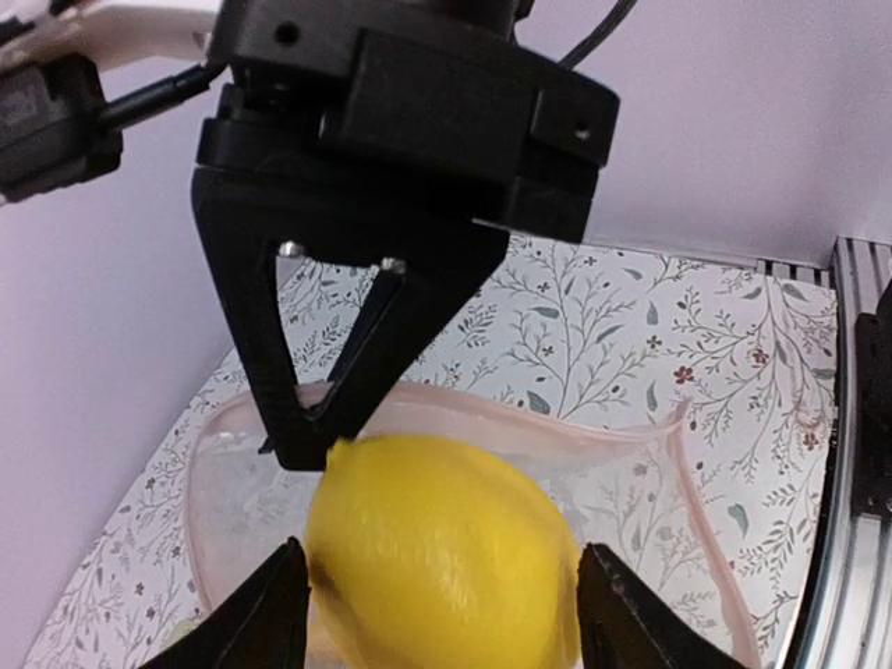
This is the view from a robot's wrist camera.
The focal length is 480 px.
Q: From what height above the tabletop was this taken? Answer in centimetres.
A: It's 36.4 cm up.
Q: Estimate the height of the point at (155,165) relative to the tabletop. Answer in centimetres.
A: Its height is 26.0 cm.
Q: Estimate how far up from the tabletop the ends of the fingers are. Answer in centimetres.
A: The tips are 26.5 cm up.
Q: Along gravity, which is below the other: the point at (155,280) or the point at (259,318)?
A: It's the point at (155,280).
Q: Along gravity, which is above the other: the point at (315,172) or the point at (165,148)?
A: The point at (315,172) is higher.
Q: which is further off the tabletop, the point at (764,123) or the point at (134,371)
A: The point at (764,123) is higher.
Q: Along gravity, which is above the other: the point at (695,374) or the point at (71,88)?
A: It's the point at (71,88).
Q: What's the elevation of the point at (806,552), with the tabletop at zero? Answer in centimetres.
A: It's 0.0 cm up.
